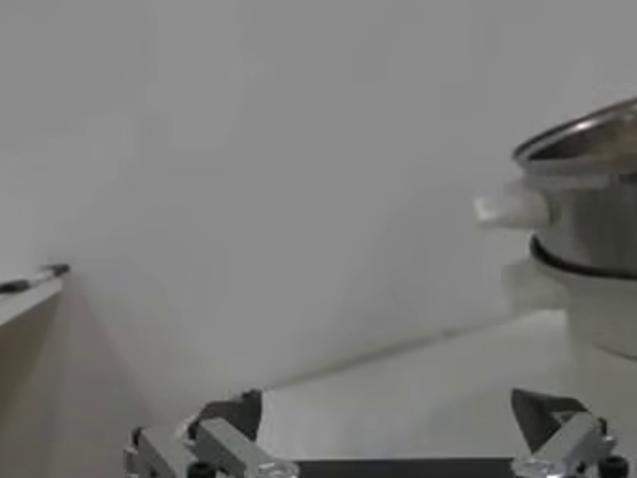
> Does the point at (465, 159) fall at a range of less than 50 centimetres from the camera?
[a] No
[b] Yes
[a] No
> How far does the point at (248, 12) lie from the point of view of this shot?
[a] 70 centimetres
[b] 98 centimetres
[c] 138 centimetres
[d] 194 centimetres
[a] 70 centimetres
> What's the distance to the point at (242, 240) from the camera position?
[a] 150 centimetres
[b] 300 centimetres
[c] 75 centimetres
[c] 75 centimetres
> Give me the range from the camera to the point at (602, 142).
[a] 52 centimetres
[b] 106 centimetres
[a] 52 centimetres
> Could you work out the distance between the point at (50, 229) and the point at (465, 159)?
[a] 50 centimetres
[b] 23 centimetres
[a] 50 centimetres
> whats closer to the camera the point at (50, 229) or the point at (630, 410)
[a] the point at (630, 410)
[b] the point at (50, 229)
[a] the point at (630, 410)
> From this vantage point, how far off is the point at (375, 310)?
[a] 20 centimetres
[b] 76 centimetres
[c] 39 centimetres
[b] 76 centimetres
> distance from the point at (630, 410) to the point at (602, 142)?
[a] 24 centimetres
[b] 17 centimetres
[a] 24 centimetres
